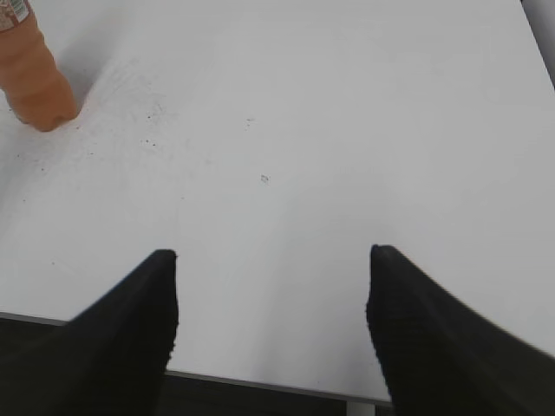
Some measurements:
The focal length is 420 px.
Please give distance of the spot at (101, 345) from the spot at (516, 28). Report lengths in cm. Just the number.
65.5
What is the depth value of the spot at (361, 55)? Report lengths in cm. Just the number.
53.4
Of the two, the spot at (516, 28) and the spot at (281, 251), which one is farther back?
spot at (516, 28)
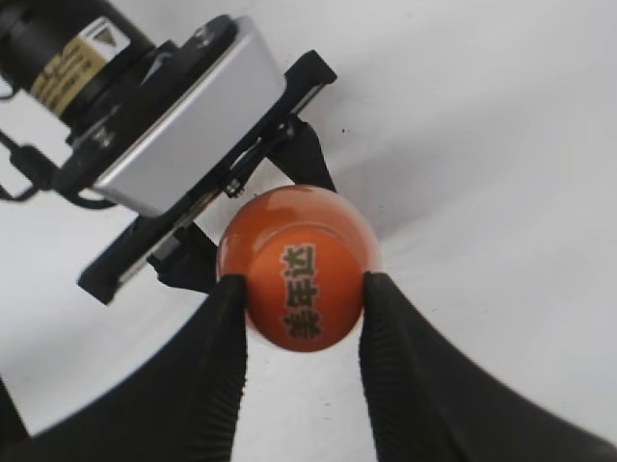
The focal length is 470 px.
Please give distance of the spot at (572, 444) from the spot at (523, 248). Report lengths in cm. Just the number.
32.8
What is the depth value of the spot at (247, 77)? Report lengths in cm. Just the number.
14.7
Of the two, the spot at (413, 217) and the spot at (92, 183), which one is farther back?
spot at (413, 217)
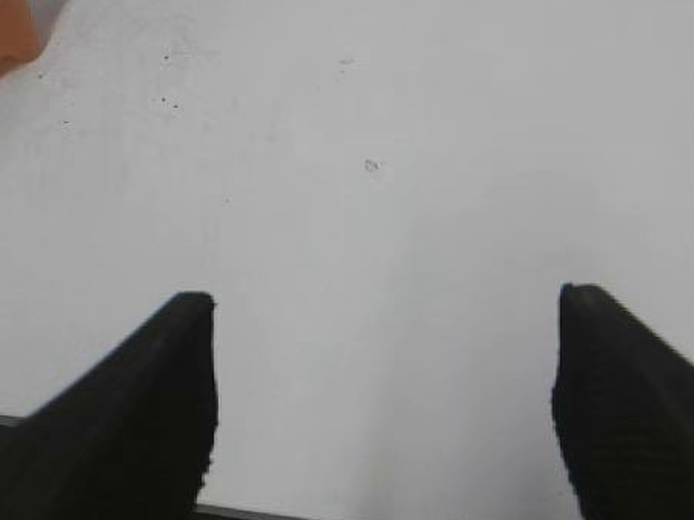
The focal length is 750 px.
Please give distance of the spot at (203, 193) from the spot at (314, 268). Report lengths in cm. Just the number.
7.8
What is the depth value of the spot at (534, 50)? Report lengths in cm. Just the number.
45.8
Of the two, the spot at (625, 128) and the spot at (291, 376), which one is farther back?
spot at (625, 128)
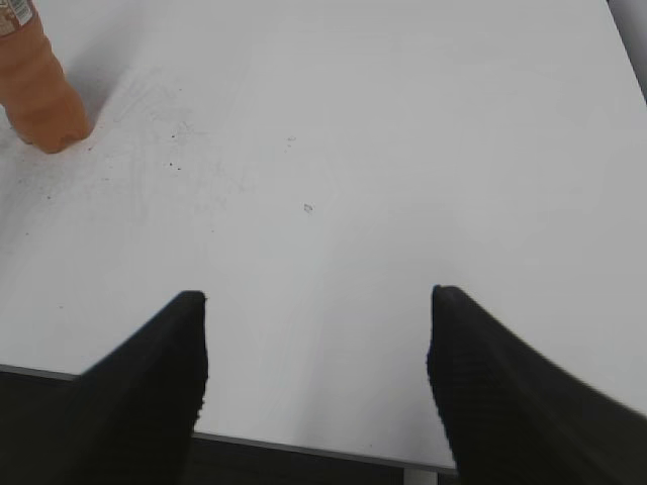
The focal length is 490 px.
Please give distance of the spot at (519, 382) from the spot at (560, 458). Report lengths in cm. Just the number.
1.8
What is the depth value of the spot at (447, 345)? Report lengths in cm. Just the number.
10.6
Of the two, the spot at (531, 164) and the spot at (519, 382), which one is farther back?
spot at (531, 164)
